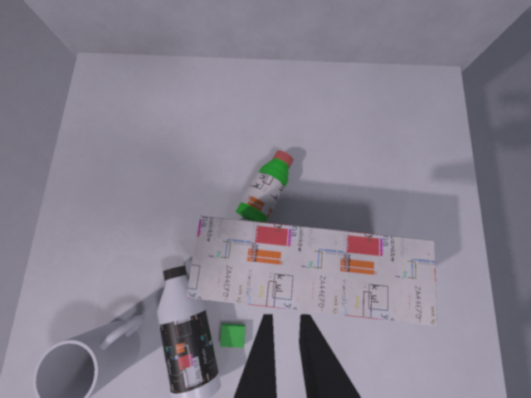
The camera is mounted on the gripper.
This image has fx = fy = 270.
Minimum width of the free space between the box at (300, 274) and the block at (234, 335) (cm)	4.7 cm
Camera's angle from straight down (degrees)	13 degrees
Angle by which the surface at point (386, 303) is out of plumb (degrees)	90 degrees
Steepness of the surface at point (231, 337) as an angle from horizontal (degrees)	0 degrees
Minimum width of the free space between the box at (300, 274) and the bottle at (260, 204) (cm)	1.1 cm
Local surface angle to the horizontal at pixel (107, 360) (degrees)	90 degrees
